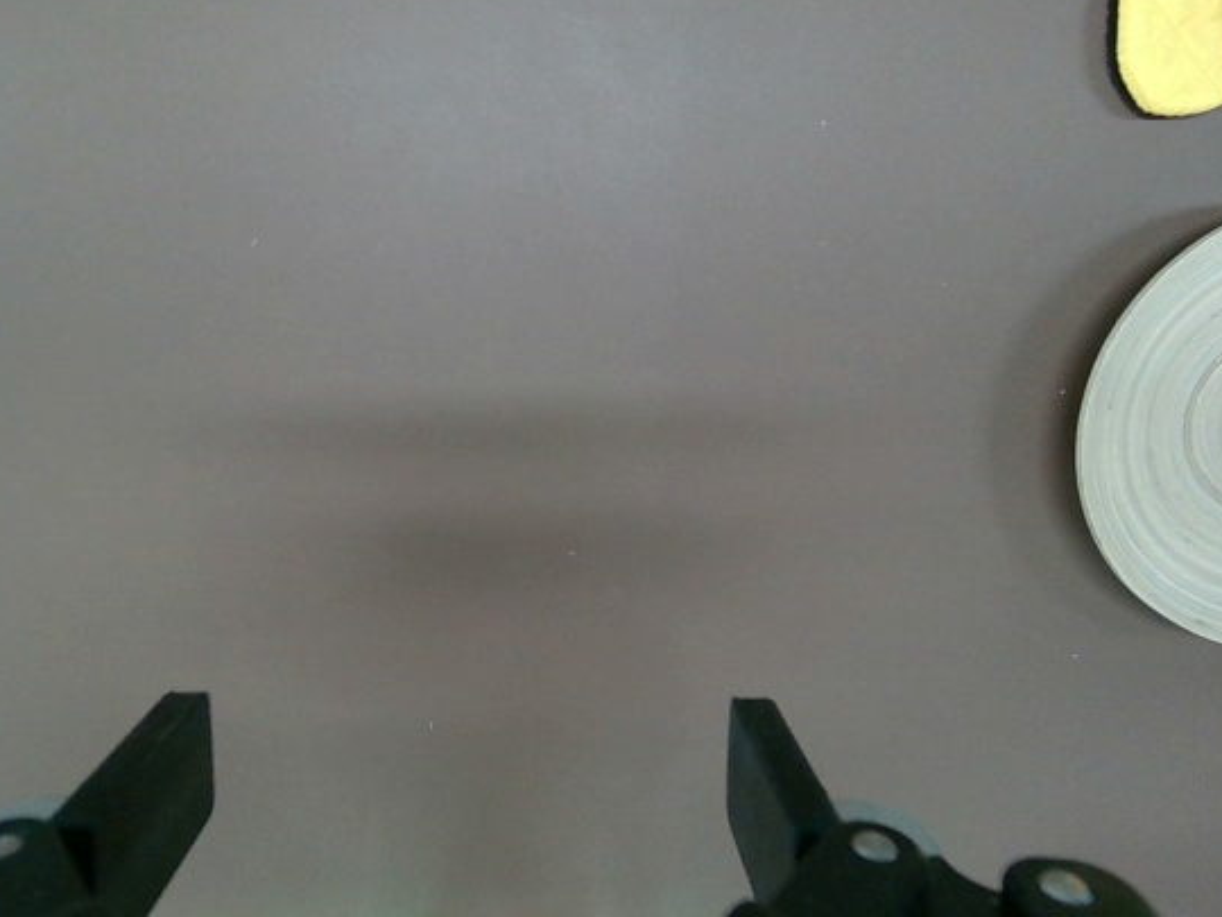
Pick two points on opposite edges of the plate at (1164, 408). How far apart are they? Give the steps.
Actual size ≈ 23.2 cm
Edge pixels: (1162, 272), (1162, 614)
Size in the image = 614 − 272 = 342 px
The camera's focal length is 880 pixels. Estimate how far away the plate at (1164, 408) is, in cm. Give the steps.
Distance = focal length × actual size / size in the image = 880 × 23.2 / 342 = 59.7 cm
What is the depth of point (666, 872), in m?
0.642
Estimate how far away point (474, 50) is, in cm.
54.1
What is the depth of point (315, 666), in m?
0.615
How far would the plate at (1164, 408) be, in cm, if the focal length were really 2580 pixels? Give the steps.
Distance = focal length × actual size / size in the image = 2580 × 23.2 / 342 = 175.0 cm
